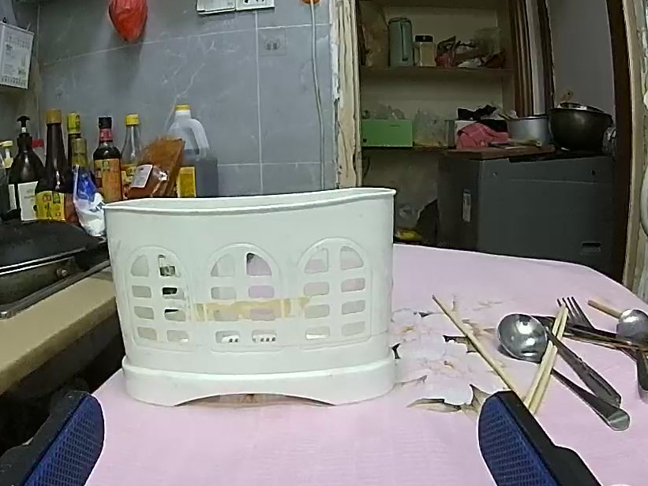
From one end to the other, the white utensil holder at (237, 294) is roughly 173 millimetres.
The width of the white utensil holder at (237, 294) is 120 millimetres.
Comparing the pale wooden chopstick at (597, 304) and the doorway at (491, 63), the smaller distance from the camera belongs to the pale wooden chopstick.
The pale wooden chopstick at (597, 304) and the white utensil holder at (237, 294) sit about 377 millimetres from each other.
